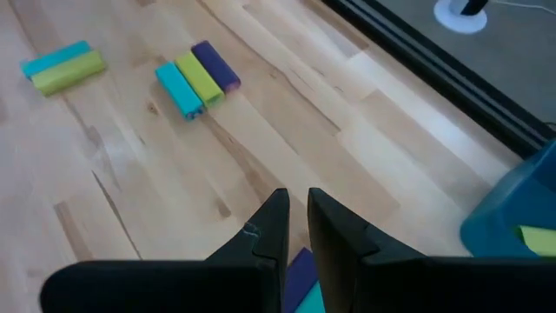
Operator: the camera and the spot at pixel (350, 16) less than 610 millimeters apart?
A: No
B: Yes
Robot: B
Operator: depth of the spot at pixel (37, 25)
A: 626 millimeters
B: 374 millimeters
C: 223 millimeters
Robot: B
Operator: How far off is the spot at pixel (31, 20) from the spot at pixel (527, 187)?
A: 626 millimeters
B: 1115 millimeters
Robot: A
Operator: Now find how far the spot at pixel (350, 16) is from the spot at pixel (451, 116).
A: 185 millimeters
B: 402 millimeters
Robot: A
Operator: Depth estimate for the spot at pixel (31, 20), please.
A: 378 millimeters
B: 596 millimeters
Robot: A
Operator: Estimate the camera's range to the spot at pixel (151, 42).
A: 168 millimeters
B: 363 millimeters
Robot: B
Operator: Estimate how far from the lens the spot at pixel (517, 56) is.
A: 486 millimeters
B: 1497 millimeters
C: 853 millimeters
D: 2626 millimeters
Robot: B
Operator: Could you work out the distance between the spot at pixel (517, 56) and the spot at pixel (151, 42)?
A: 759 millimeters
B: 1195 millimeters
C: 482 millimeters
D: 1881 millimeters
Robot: D
